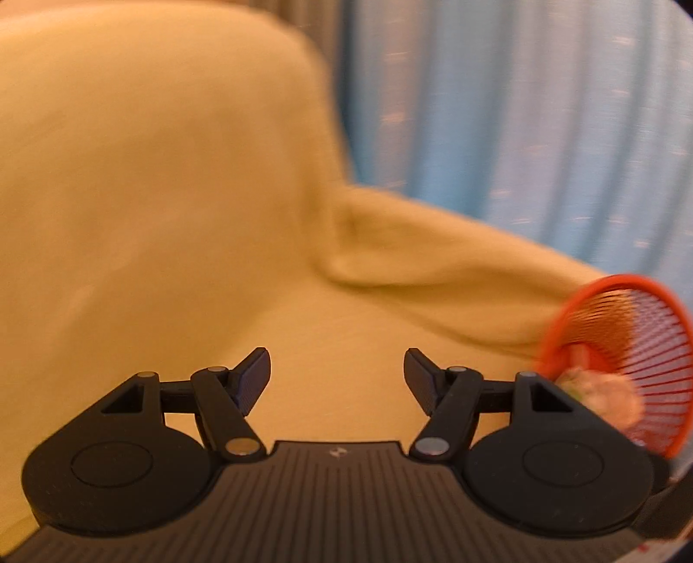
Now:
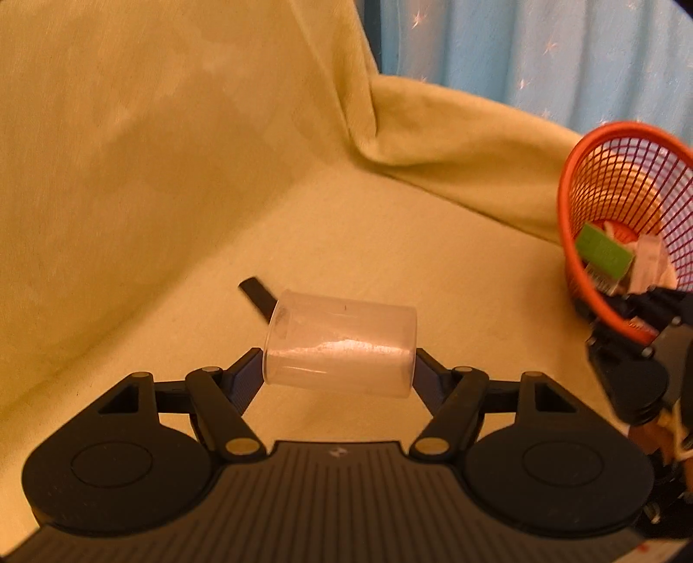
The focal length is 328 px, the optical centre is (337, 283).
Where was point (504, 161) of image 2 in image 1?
[480, 284]
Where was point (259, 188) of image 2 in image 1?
[229, 322]
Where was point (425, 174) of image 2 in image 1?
[399, 292]
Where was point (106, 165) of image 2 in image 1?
[74, 334]
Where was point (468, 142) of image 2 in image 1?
[444, 265]
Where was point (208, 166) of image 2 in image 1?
[176, 315]
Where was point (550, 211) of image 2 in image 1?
[523, 332]
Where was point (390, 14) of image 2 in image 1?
[370, 105]
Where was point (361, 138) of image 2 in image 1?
[335, 253]
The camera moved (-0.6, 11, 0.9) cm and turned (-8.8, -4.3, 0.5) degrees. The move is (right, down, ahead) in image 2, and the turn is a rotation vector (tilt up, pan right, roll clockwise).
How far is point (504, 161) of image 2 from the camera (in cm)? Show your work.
In image 1: (480, 284)
Lens distortion: too large to triangulate
Depth by eye ≈ 40.1 cm
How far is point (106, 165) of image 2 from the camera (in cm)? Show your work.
In image 1: (74, 334)
Lens distortion: too large to triangulate
Depth by eye ≈ 21.0 cm
